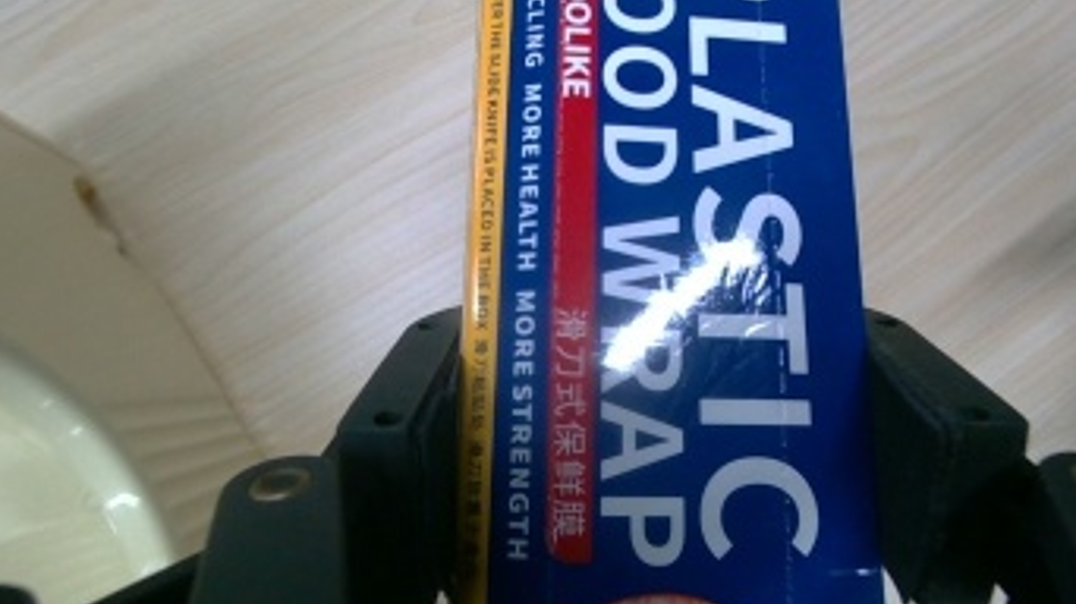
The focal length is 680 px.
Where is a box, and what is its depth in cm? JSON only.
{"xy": [671, 567], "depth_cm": 8.1}
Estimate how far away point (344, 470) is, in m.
0.07
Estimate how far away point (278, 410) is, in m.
0.30
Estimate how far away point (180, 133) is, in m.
0.31
